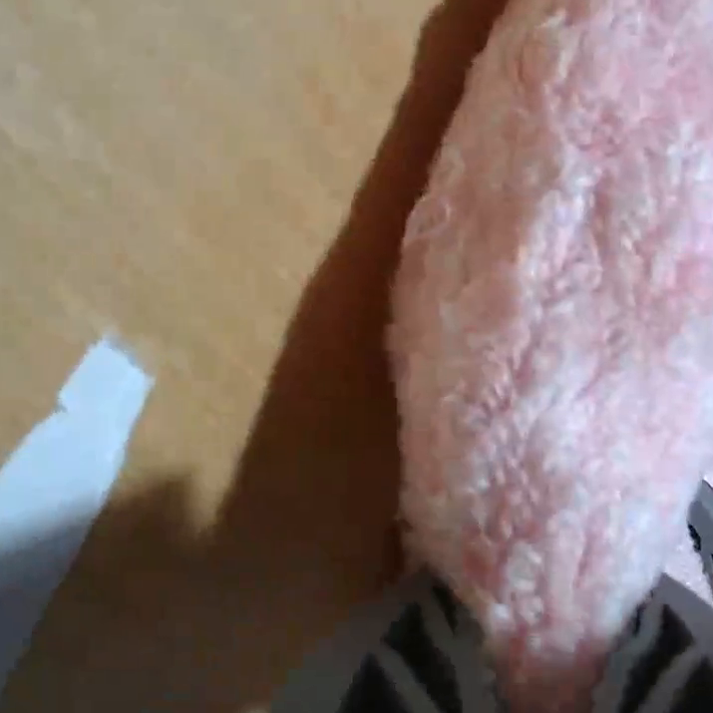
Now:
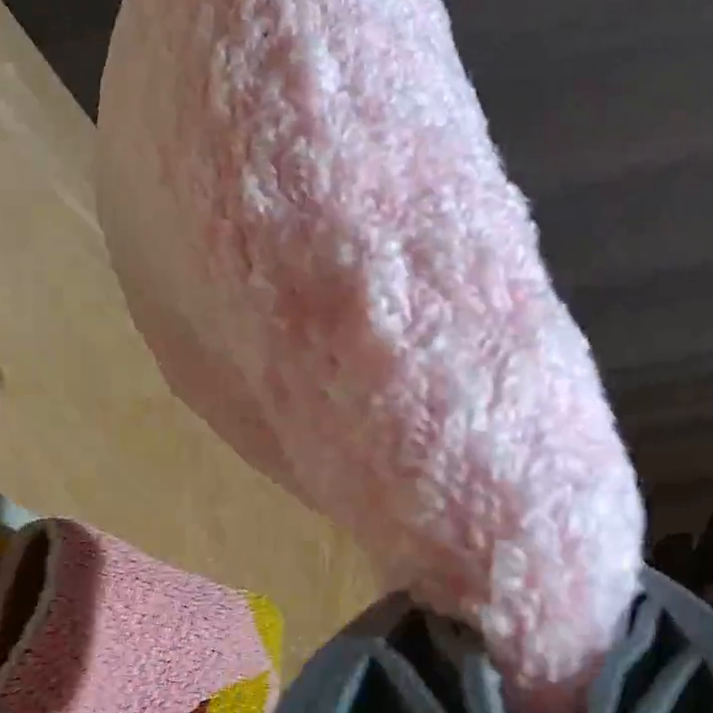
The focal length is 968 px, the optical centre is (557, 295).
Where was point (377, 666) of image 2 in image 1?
on the gripper
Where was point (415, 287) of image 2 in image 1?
moved
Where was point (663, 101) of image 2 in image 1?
out of view
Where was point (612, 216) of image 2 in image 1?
out of view
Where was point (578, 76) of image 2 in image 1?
out of view
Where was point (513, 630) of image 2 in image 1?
moved
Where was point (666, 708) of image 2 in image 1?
on the gripper
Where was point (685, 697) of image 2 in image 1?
on the gripper
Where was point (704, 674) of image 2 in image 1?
on the gripper
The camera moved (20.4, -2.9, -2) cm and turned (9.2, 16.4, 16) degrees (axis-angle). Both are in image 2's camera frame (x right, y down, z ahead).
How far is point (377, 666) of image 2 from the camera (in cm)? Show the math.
In image 1: it moves with the camera, so can't triangulate
Depth by eye: about 9.7 cm
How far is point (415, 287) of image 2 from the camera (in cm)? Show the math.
In image 1: it moved, so can't triangulate
Depth by eye: about 11.5 cm
